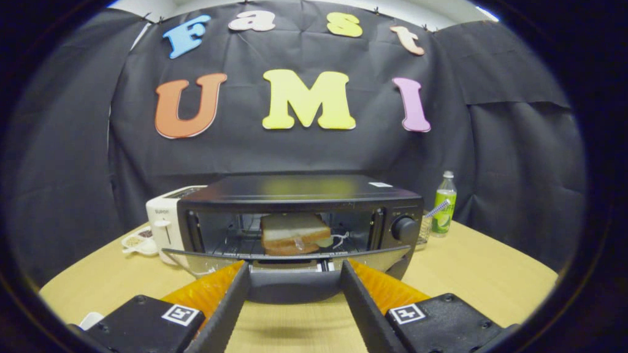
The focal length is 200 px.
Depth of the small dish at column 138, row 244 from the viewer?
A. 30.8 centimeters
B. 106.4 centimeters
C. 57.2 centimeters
A. 30.8 centimeters
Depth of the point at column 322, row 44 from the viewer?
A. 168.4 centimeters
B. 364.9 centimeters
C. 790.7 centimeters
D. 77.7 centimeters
D. 77.7 centimeters
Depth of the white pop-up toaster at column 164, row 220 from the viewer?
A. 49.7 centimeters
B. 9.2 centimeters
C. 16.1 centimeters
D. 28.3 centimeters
D. 28.3 centimeters
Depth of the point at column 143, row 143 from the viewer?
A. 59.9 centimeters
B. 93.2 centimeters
A. 59.9 centimeters
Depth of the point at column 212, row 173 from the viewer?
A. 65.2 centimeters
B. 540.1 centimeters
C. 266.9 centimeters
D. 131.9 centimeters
A. 65.2 centimeters
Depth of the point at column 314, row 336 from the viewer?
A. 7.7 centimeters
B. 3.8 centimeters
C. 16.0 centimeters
C. 16.0 centimeters
